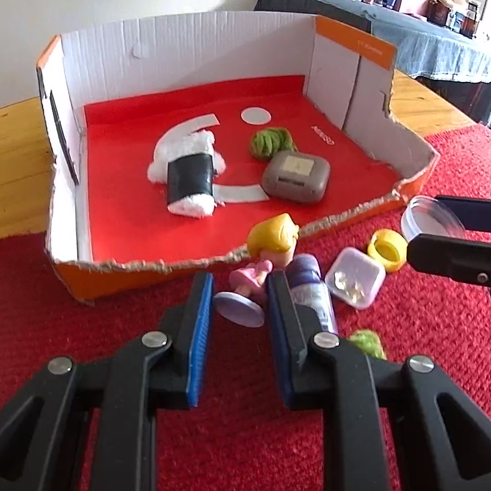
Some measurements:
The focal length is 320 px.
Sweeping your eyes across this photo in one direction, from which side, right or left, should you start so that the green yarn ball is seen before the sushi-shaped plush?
Right.
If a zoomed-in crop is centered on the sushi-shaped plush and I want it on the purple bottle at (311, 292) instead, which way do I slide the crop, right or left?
Right.
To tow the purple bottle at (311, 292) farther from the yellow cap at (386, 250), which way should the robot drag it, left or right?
Left.
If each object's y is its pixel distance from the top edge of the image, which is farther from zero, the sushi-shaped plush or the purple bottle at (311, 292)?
The purple bottle.
